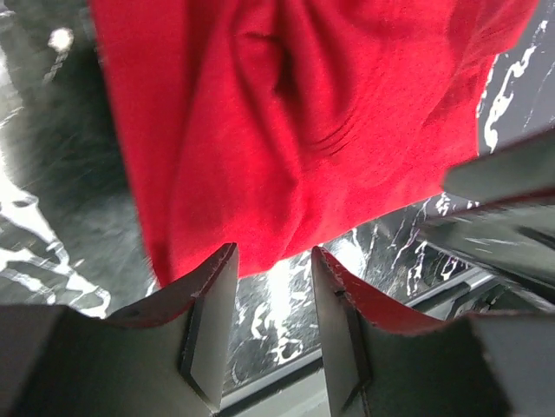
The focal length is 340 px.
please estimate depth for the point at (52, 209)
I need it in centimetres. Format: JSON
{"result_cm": 14.2}
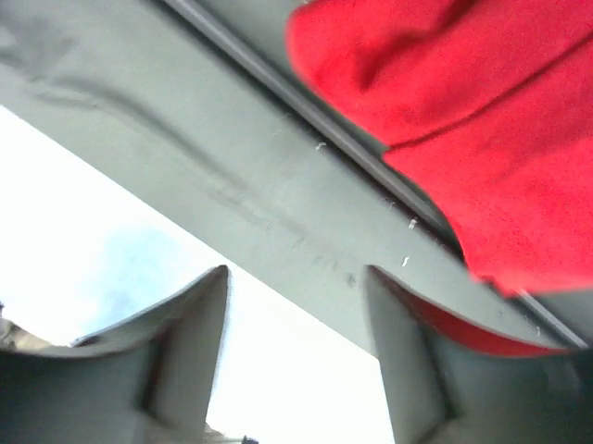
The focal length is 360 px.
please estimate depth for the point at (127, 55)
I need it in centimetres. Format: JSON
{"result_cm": 16.3}
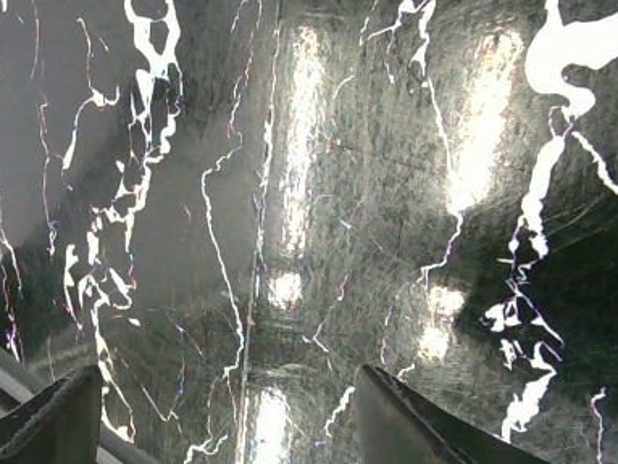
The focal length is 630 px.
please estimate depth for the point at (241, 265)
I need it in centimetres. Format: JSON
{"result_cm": 20.3}
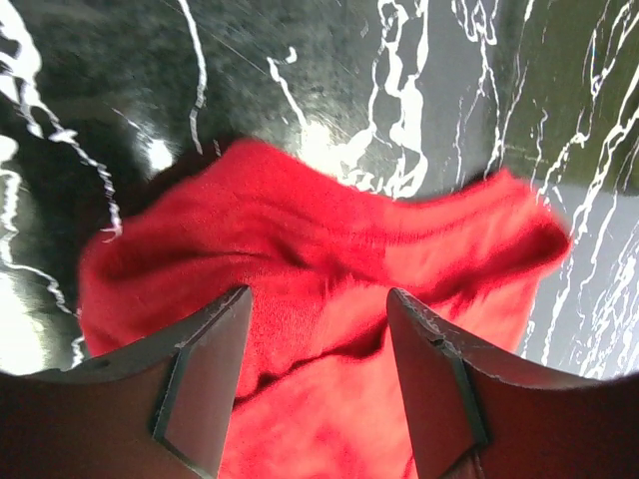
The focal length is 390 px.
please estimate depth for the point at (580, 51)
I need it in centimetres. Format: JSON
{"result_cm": 20.8}
